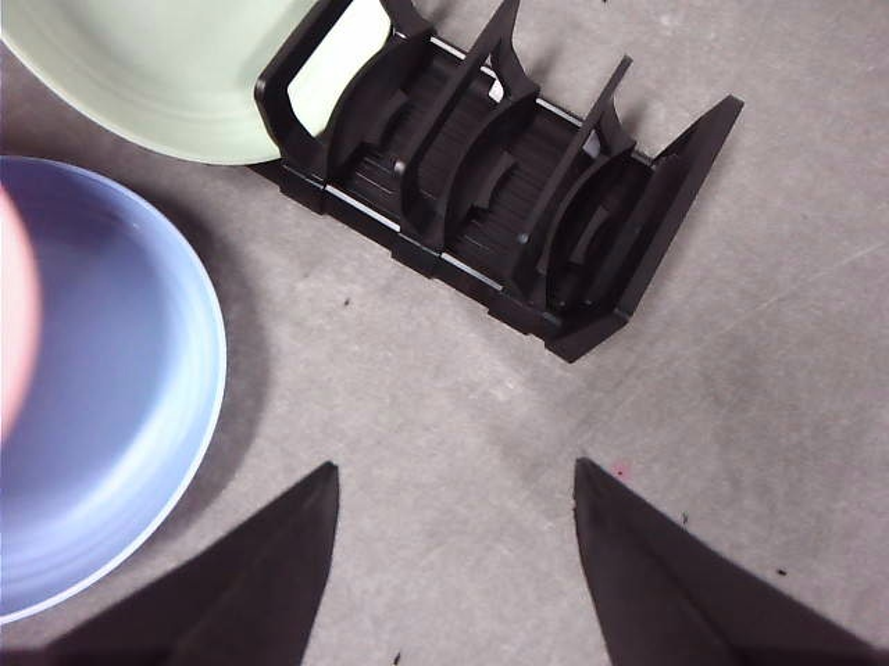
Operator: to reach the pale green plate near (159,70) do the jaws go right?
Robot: no
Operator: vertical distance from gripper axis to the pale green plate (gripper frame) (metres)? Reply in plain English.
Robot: Jog 0.079 m up.
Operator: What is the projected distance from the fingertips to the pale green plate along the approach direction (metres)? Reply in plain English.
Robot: Close to 0.192 m.
